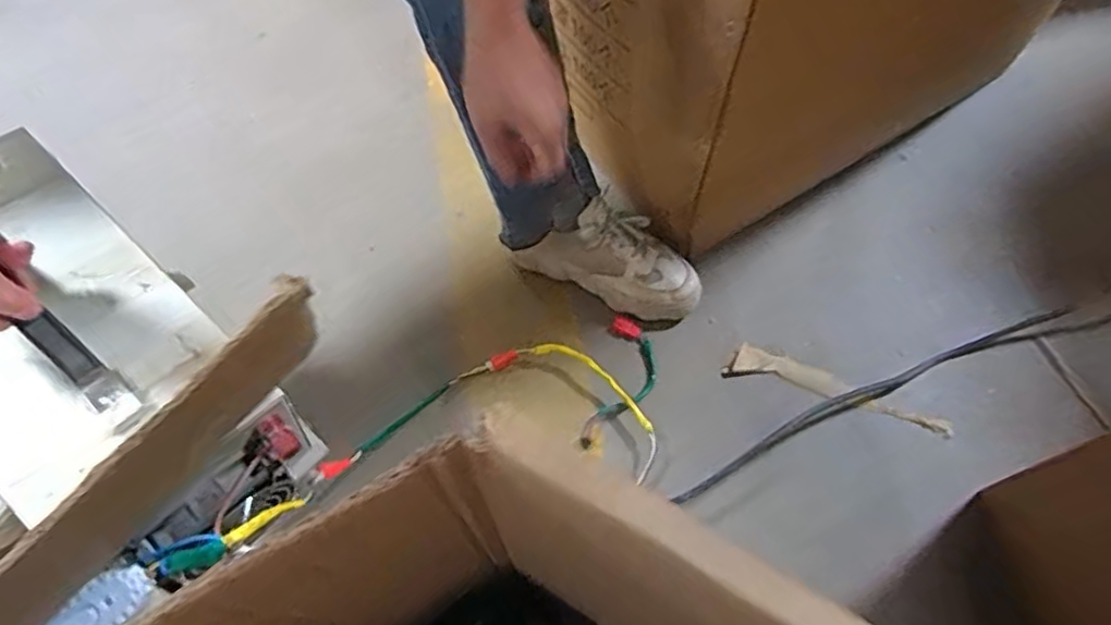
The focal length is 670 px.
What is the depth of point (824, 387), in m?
0.726
